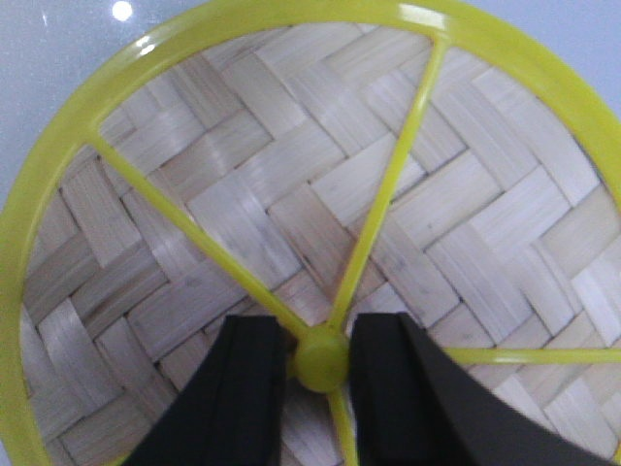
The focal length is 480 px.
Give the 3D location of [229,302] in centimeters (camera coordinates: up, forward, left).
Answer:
(-2.2, 13.2, 2.1)

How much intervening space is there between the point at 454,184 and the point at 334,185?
0.034m

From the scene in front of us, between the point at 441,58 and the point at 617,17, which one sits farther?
the point at 617,17

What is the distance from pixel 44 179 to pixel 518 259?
0.473 ft

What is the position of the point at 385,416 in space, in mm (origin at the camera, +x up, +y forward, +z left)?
(-33, 83, -13)

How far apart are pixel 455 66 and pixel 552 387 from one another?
97 millimetres

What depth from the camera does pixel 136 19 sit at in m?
0.170

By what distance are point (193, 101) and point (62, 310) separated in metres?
0.074

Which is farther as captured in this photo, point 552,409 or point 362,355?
point 552,409

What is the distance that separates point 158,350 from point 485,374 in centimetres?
9.1

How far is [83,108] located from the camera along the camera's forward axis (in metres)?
0.149

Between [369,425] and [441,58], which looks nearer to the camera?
[369,425]

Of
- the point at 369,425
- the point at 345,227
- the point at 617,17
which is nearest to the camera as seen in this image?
the point at 369,425

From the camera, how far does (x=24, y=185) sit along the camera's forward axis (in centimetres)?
15.1

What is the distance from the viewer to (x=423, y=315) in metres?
0.131

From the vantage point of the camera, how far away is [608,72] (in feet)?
0.544

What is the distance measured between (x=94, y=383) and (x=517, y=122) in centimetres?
14.5

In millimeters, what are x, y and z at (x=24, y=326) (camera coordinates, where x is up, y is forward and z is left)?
(-32, 148, 87)

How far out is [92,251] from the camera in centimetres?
14.3

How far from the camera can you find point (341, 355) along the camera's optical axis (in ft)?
0.393

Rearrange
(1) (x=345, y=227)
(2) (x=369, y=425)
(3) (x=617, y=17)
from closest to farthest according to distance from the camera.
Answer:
1. (2) (x=369, y=425)
2. (1) (x=345, y=227)
3. (3) (x=617, y=17)

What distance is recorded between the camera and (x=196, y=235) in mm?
135

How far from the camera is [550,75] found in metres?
0.145
